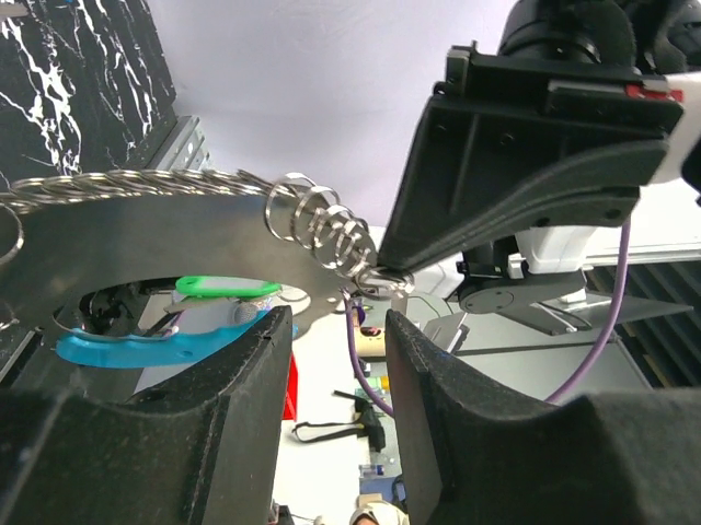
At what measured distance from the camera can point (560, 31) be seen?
0.214 metres

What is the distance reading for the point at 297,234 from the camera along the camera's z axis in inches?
5.91

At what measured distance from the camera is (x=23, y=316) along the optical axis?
0.513ft

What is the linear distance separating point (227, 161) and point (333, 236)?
59.1 centimetres

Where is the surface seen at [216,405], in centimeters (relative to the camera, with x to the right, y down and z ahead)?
(-2.0, 2.2, 6.7)

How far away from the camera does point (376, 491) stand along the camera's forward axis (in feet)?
7.317

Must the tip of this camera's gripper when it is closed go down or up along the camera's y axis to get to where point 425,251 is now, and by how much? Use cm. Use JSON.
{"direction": "up", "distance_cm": 2.4}

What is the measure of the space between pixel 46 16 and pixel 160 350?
31.6 cm

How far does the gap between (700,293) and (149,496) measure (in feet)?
11.220

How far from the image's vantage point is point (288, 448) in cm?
229.3

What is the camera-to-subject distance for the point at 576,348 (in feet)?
10.306

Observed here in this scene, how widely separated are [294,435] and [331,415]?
254 millimetres

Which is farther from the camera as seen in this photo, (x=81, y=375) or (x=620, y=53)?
(x=81, y=375)

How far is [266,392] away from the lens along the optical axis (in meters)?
0.100

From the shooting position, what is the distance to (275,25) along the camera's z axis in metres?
0.551

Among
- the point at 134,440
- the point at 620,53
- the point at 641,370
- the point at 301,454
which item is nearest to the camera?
the point at 134,440

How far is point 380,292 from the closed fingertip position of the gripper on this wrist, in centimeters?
3.3

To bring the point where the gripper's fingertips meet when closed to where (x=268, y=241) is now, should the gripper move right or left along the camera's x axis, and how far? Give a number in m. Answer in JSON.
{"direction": "left", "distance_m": 0.024}

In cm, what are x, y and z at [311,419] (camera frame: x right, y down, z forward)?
(-17.7, 87.9, 245.3)

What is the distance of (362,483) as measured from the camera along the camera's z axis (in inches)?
88.31

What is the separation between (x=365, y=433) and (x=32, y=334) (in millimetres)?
2348

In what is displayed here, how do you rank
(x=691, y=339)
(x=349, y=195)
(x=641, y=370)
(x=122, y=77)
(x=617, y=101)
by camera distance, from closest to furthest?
(x=617, y=101) < (x=122, y=77) < (x=349, y=195) < (x=691, y=339) < (x=641, y=370)

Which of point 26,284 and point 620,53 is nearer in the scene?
point 26,284

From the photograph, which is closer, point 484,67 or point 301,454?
point 484,67

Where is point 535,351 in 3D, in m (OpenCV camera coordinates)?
(1.389, 0.618, 3.078)

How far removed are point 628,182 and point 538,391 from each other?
10.112 ft

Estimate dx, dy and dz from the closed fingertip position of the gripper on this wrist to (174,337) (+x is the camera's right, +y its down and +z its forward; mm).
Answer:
(-68, 12, 29)
